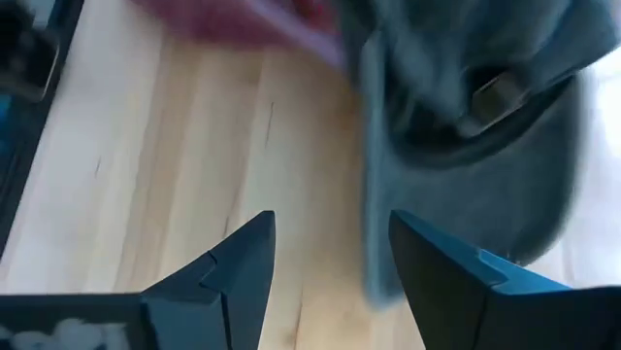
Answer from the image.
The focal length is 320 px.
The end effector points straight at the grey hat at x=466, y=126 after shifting 3 inches right and 1 inch up.
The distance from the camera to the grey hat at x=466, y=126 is 7 inches.
